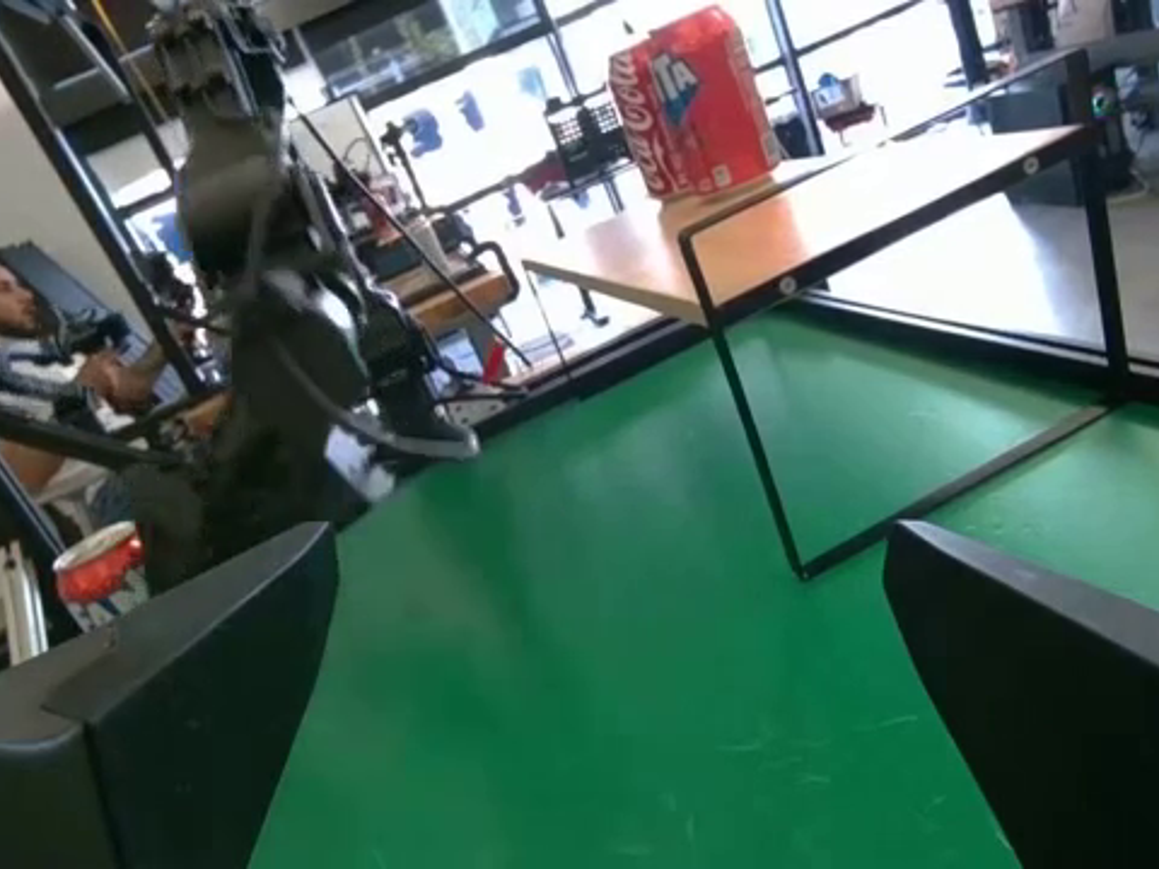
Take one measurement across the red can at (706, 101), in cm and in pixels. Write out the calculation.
Real size: about 6.3 cm
Edges: (665, 115), (755, 86)
Apparent size = sqrt((755 - 665)^2 + (115 - 86)^2) = 95 px
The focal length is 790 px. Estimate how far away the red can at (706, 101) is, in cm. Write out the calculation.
Distance from the camera = focal length * real size / apparent size = 790 * 6.3 / 95 = 52.4 cm
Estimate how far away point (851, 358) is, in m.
0.613
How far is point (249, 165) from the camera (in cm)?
44.0
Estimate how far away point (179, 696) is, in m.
0.070
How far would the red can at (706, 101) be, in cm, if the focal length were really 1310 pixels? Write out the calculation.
Distance from the camera = focal length * real size / apparent size = 1310 * 6.3 / 95 = 86.9 cm
